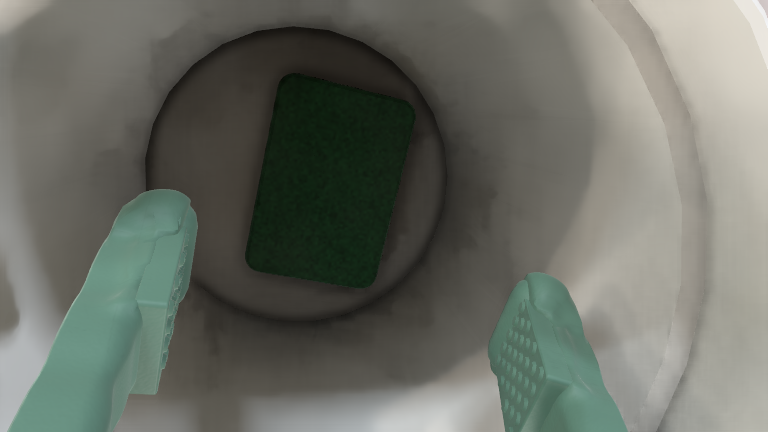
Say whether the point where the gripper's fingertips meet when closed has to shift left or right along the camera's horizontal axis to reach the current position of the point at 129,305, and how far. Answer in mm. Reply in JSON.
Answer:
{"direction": "left", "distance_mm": 35}

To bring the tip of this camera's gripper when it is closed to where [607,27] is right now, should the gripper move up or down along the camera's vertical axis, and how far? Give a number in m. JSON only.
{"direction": "up", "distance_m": 0.058}

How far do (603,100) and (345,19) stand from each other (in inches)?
5.15

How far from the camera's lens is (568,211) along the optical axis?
0.17 m

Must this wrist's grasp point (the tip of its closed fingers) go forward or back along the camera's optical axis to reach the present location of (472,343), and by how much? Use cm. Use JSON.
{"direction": "forward", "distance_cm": 8.0}

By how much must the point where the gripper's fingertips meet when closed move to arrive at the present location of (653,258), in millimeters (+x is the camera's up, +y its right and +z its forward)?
(7, 78, 2)

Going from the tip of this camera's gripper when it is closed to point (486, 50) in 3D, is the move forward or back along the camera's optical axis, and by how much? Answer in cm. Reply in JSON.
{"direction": "forward", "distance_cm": 3.4}

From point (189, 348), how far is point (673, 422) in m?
0.19

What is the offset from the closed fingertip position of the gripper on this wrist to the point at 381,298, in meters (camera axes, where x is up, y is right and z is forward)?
(-0.029, 0.006, 0.161)

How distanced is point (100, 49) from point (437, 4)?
0.10 metres

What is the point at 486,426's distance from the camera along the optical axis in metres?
0.18

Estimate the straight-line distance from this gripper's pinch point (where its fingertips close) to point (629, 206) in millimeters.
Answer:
77

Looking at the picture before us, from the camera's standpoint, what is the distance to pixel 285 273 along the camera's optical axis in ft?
0.82

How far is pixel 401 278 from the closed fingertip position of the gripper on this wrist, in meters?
0.16

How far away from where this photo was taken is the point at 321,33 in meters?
0.26

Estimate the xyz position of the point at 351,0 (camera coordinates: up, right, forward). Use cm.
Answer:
(8.0, -1.2, 19.3)

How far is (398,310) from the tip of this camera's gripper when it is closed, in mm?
145

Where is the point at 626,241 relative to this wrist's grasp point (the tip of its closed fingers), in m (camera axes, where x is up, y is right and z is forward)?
(0.010, 0.076, 0.011)

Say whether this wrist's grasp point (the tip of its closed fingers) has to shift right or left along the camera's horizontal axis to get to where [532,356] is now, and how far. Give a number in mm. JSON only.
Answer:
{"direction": "right", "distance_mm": 40}

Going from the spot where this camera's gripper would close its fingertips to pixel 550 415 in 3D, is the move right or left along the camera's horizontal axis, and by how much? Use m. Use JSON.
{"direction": "right", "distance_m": 0.041}
